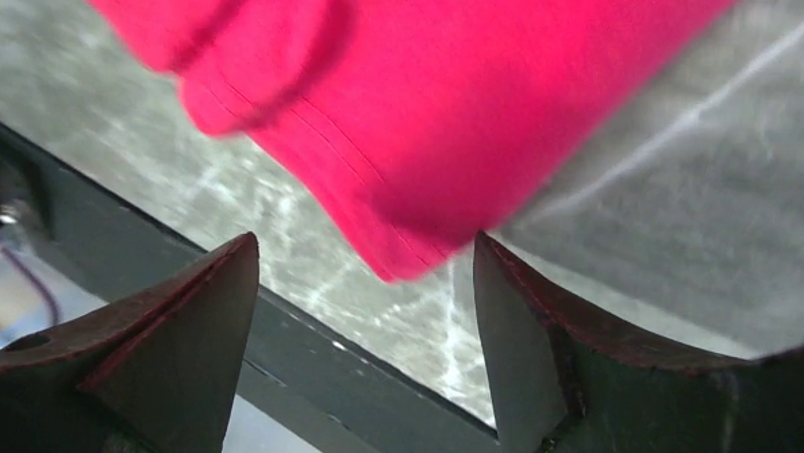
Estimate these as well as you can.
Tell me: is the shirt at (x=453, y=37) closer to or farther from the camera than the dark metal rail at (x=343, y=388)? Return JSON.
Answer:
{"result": "closer"}
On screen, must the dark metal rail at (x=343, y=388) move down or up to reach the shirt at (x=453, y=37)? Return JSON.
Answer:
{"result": "up"}
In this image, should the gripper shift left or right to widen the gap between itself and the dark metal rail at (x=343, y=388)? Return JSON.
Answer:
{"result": "right"}
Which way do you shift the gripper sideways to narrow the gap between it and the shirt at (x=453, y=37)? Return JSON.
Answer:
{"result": "right"}
